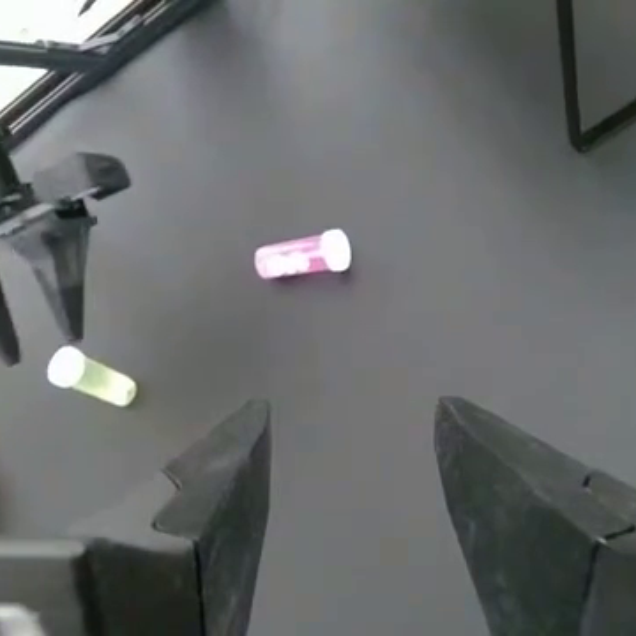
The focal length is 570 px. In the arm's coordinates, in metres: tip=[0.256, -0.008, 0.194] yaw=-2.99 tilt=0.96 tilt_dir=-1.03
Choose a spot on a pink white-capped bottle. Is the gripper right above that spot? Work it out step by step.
Pink white-capped bottle: pixel (313, 255)
Going straight down, the gripper lands at: (531, 543)
Error right in the image ≈ -0.099 m
Error up in the image ≈ 0.182 m
Image right, in the arm's axes = (cos(yaw), sin(yaw)) = (cos(-2.99), sin(-2.99)) = (-0.989, -0.151)
Image up, in the arm's axes = (-sin(yaw), cos(yaw)) = (0.151, -0.989)
Move = error right × image right + error up × image up = -0.099 × (-0.989, -0.151) + 0.182 × (0.151, -0.989) = (0.125, -0.165) m
Goal = tip + move = (0.256, -0.008) + (0.125, -0.165) = (0.381, -0.173) m
Distance to move = √(0.125² + (-0.165)²) = 0.207 m
Lined up (within 0.02 m)? 0.207 ≥ 0.02, so no
